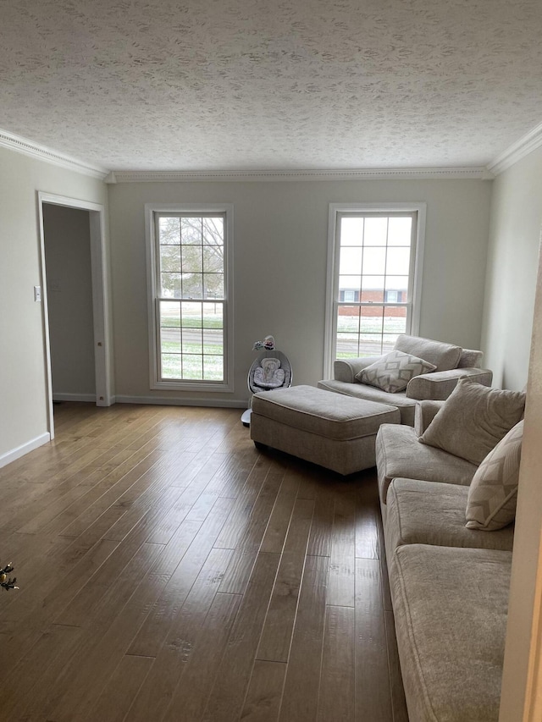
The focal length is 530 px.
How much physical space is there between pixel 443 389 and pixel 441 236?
1943 millimetres

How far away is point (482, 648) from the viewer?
1436 millimetres

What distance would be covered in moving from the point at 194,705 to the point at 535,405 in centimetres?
168

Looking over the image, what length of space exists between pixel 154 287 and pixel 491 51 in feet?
14.3

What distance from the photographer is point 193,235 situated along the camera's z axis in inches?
237

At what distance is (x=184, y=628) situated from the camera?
225 cm

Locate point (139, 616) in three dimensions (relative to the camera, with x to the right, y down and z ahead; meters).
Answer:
(-0.58, 1.13, 2.32)

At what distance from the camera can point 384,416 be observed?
4.07 meters

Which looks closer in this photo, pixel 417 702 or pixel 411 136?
pixel 417 702

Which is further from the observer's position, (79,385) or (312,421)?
(79,385)

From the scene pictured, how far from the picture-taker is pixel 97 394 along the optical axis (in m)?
6.21

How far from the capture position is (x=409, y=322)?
5.76 m

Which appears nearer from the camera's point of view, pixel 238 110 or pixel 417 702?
pixel 417 702

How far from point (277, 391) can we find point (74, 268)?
3.12m

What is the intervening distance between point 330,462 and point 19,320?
281 centimetres

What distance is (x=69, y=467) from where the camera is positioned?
13.7 feet

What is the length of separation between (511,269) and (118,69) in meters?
3.47

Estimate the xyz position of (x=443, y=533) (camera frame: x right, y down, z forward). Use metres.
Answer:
(0.71, 0.71, 2.15)

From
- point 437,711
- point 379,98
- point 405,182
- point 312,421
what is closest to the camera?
point 437,711

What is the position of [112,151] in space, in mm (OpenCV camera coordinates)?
(-1454, -1915, 4812)

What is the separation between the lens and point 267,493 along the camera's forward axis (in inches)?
146

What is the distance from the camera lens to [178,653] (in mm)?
2096

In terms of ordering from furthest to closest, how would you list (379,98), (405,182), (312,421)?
(405,182)
(312,421)
(379,98)
